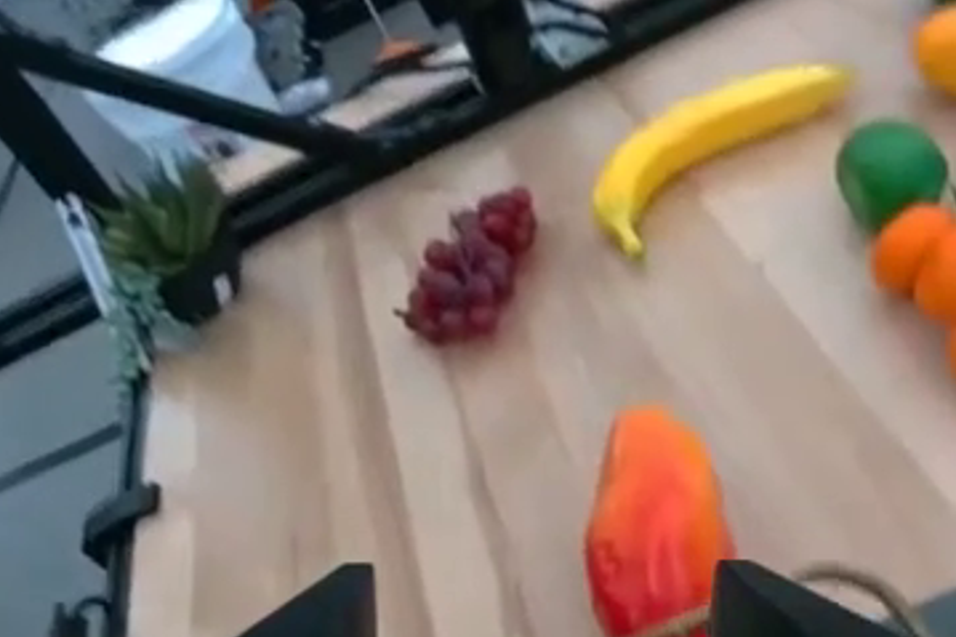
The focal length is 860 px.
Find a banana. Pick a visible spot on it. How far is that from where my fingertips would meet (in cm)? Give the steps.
Where the fingertips would meet: at (542, 595), depth ≈ 10.9 cm
Banana: at (778, 97), depth ≈ 54.6 cm
Forward = object depth − fingertip depth = 54.6 − 10.9 = 43.7 cm
Right of the fingertips ≈ 19.4 cm
Down from the fingertips ≈ -24.2 cm
Distance = √(forward² + right² + down²) = √(43.7² + 19.4² + (-24.2)²) = 53.6 cm
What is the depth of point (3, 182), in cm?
363.5
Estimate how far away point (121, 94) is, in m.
0.641
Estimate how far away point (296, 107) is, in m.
2.579
